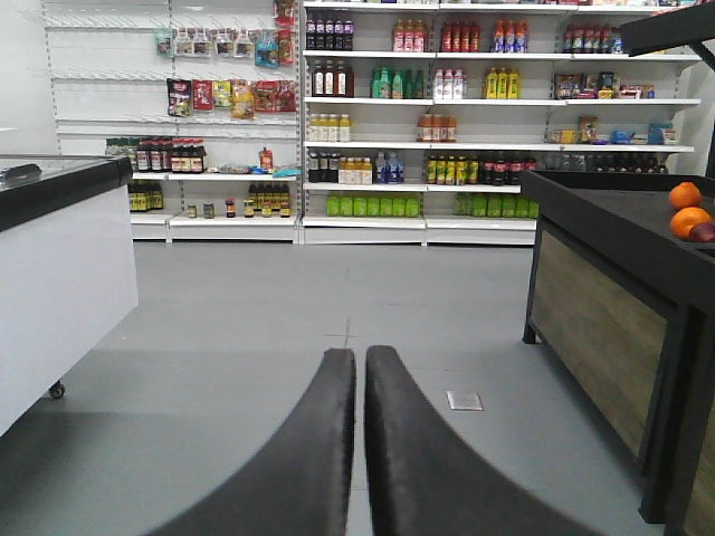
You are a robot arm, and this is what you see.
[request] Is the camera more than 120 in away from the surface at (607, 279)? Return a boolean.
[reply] False
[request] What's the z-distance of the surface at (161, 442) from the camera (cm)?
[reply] Approx. 169 cm.
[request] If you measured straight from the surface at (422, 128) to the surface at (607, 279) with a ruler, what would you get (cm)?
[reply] Approx. 252 cm.
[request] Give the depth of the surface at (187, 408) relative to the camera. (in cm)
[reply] Approx. 188 cm.
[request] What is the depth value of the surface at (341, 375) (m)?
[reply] Approx. 0.10 m.
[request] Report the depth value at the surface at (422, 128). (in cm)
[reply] Approx. 393 cm.
